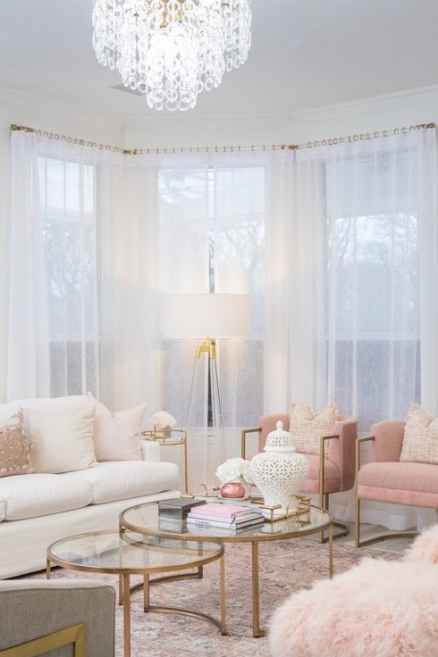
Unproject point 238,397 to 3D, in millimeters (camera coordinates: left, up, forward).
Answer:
(-141, -513, 6531)

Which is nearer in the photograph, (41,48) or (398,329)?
(41,48)

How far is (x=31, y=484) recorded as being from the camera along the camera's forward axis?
4749 mm

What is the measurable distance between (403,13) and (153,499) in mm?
3043

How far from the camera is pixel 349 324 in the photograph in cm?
619

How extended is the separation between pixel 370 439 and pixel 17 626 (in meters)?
3.72

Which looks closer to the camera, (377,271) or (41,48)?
(41,48)

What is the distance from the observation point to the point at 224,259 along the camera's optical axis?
6.51 meters

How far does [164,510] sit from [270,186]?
3199mm

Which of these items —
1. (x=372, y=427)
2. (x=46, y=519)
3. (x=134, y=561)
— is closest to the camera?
(x=134, y=561)

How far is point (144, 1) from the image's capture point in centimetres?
349

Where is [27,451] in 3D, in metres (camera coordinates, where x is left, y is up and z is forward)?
(1.11, -0.71, 5.05)

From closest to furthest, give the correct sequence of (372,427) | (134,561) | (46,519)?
(134,561), (46,519), (372,427)

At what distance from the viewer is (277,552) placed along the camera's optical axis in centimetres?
520

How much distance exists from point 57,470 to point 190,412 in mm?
1433

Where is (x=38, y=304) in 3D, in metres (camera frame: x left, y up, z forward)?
(1.20, 0.16, 5.82)

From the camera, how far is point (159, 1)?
11.3ft

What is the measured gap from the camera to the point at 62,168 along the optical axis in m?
6.08

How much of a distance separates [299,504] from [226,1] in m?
2.26

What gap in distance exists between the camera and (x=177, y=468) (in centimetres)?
564

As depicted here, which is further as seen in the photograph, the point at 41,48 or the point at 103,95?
the point at 103,95

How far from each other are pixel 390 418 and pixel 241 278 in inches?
58.5

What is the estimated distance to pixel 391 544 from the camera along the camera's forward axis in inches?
217
